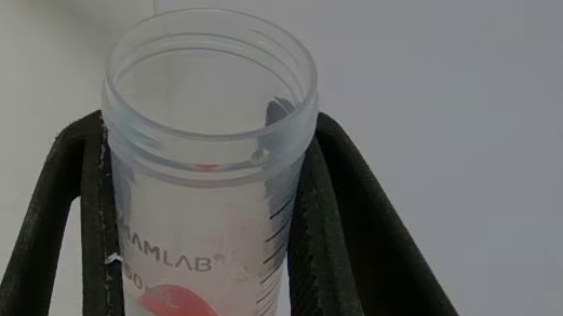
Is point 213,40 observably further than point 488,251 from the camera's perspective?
No

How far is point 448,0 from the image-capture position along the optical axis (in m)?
0.343

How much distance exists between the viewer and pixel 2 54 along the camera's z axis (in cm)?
31.3

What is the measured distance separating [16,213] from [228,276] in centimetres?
20.8

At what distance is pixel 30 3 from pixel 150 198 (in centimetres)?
26.8

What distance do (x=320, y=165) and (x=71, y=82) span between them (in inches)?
10.48

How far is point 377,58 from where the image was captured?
1.160 feet

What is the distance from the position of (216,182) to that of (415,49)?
0.255 m

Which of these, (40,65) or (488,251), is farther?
(40,65)

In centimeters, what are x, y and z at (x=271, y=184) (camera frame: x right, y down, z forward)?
(-0.2, 0.4, 11.0)

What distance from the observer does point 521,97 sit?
0.318 m

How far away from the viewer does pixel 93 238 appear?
9.9 centimetres

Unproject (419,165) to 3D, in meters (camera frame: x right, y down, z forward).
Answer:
(0.059, 0.003, 0.332)

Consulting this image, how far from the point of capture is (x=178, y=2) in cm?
42.5

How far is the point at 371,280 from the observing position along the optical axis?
103 millimetres

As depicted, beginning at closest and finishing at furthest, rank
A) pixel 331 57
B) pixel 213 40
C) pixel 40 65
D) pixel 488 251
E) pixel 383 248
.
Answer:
pixel 383 248
pixel 213 40
pixel 488 251
pixel 40 65
pixel 331 57

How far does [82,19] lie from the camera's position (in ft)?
1.219
